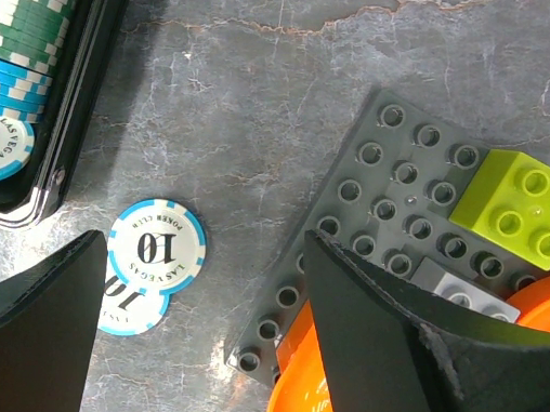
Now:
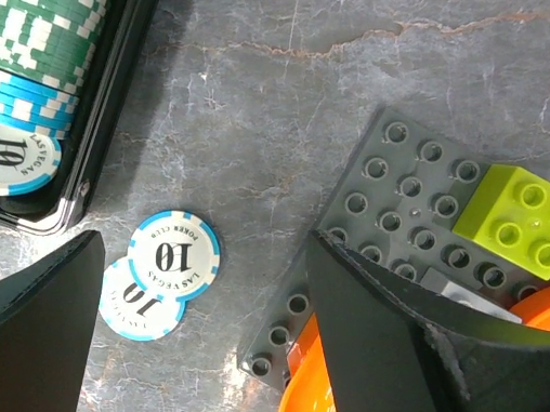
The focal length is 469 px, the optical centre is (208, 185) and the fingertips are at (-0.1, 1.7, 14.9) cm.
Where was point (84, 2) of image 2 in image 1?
out of view
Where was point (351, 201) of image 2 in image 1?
[344, 188]
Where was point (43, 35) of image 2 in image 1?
[10, 7]
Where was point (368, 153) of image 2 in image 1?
[362, 137]
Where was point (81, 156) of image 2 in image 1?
[55, 141]
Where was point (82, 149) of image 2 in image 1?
[56, 134]
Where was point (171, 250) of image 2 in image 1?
[154, 241]
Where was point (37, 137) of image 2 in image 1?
[7, 121]
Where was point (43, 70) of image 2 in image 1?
[11, 47]
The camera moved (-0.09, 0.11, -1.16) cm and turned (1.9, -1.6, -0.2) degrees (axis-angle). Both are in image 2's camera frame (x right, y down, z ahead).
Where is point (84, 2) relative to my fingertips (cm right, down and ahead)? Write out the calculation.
Match in image 1: out of view, so can't triangulate
Estimated depth ≈ 15.8 cm
Right of the camera = (x − centre x) × depth / focal length = (84 − 208) × 15.8 / 469 = -4.2 cm
Down from the camera = (y − centre y) × depth / focal length = (2 − 185) × 15.8 / 469 = -6.2 cm
Offset = (right, down, depth) − fingertips = (-4.2, -6.2, 15.8) − (-0.1, 1.7, 14.9) = (-4.1, -7.9, 0.9) cm
Would the fingertips close on that exact spot? no
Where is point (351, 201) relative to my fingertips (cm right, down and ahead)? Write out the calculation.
Match in image 1: (344, 188)
Lens distortion: small
Without the rotation = (344, 188) rotated by (-1.9, 1.6, 0.2) degrees = (358, 204)
Shift in x = 358 − 351 = 7 px, too small to triangulate
Estimated depth ≈ 19.1 cm
Right of the camera = (x − centre x) × depth / focal length = (351 − 208) × 19.1 / 469 = 5.8 cm
Down from the camera = (y − centre y) × depth / focal length = (201 − 185) × 19.1 / 469 = 0.7 cm
Offset = (right, down, depth) − fingertips = (5.8, 0.7, 19.1) − (-0.1, 1.7, 14.9) = (5.9, -1.0, 4.2) cm
Would the fingertips close on that exact spot? no
